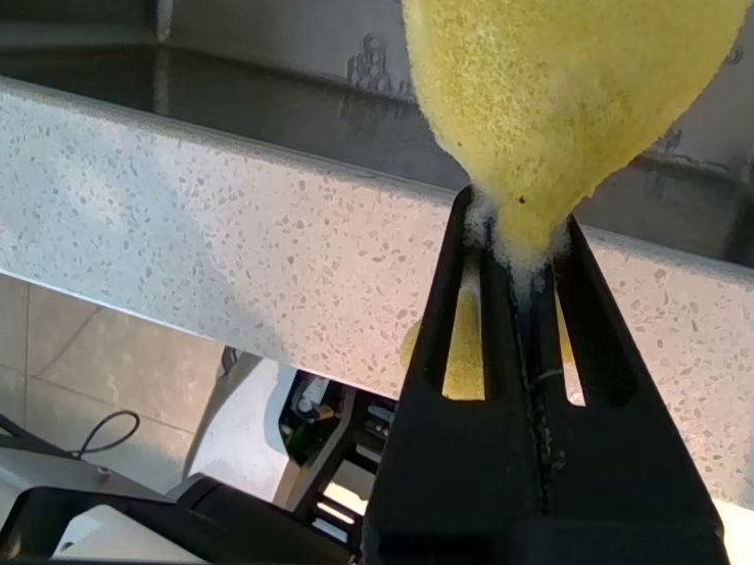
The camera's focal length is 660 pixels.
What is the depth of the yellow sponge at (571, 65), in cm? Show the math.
Real size ≈ 4.7 cm
Edges: (411, 65), (718, 65)
Apparent size = 718 - 411 = 307 px
Distance from the camera = focal length · real size / apparent size = 660 · 4.7 / 307 = 10.1 cm
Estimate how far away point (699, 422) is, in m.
0.287
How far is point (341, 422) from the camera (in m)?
1.036
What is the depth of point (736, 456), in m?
0.287
